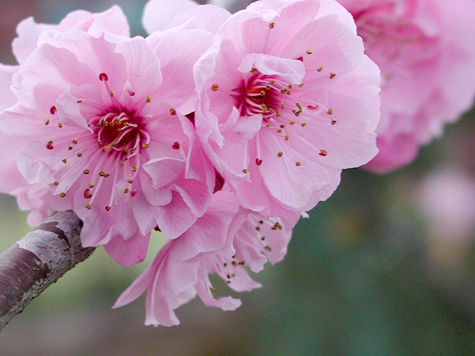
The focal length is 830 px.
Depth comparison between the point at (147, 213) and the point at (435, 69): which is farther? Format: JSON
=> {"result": "point at (435, 69)"}
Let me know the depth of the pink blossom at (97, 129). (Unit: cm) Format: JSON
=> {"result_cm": 13.7}
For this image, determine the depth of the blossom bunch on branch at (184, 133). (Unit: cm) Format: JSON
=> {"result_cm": 12.9}
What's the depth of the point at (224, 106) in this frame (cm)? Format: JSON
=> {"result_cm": 13.4}
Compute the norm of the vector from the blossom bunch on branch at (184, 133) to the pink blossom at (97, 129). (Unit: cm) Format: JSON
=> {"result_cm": 1.7}
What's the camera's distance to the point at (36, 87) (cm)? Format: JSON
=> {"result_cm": 13.0}
